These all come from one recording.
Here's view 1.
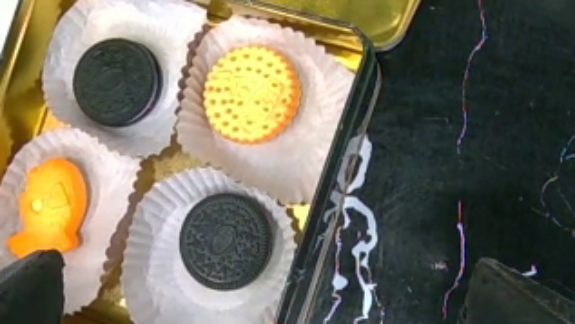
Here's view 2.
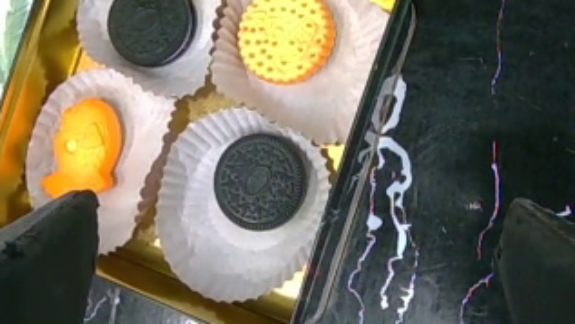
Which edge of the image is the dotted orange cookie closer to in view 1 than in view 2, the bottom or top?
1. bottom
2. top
1. bottom
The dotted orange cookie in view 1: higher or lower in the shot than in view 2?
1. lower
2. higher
1. lower
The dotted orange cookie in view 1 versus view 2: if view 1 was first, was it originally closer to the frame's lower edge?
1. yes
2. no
1. yes
